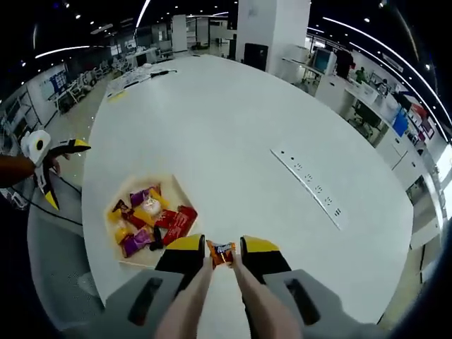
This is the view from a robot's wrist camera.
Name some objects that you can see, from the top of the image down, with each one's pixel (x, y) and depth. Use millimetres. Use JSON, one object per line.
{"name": "computer monitor", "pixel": [141, 59], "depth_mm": 3348}
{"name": "white power strip", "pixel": [304, 172], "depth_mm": 364}
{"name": "yellow candy", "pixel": [154, 194], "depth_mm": 286}
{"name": "purple candy", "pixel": [136, 199], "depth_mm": 279}
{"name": "white round candy", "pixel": [152, 206], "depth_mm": 266}
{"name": "yellow candy", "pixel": [139, 212], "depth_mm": 255}
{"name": "red candy", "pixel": [167, 216], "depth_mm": 262}
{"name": "yellow candy", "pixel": [114, 217], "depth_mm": 247}
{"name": "red candy", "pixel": [182, 222], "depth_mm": 251}
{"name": "yellow candy", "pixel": [122, 232], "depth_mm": 228}
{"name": "purple candy", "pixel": [142, 238], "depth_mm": 229}
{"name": "purple candy", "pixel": [130, 247], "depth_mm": 220}

